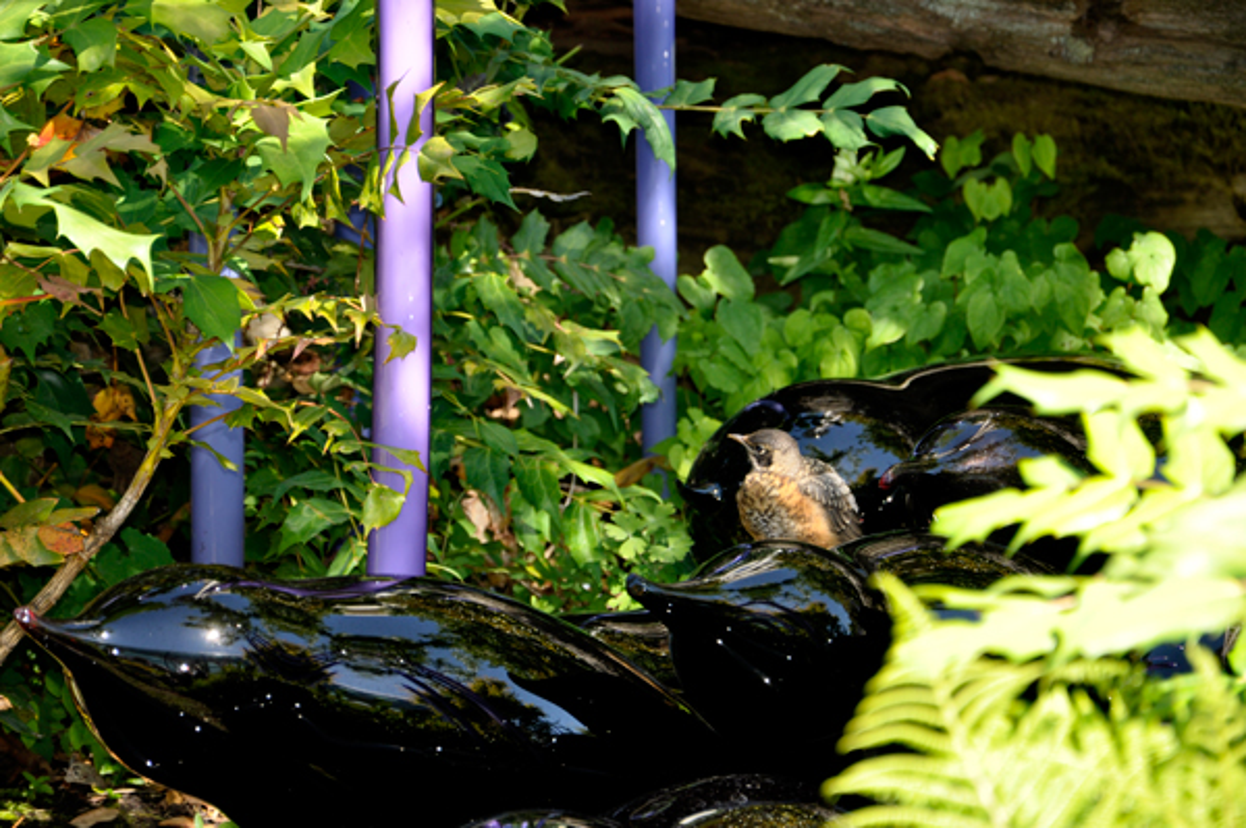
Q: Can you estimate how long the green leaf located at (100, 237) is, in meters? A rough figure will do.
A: 0.1
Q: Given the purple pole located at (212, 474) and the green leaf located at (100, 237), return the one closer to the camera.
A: green leaf
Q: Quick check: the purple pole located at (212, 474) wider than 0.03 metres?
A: yes
